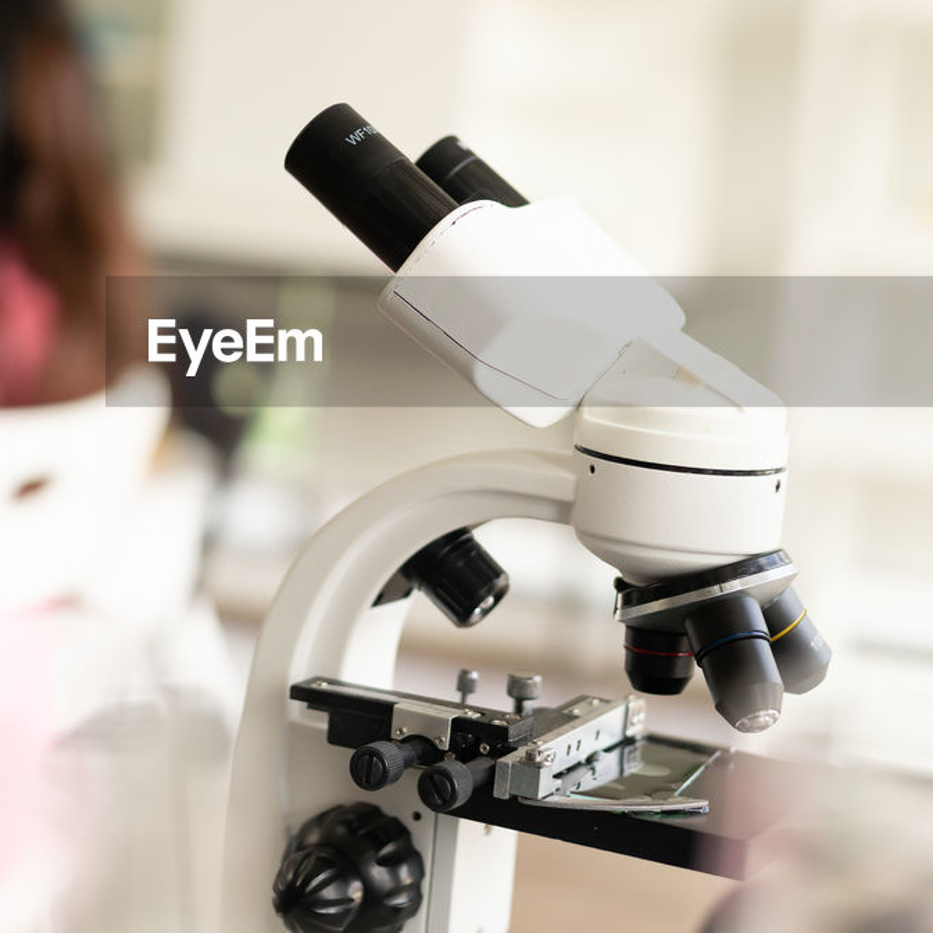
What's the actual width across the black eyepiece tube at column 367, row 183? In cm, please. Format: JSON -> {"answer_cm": 3.4}
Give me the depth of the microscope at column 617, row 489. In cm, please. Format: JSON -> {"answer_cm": 94.8}
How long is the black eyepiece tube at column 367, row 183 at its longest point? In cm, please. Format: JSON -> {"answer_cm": 6.4}
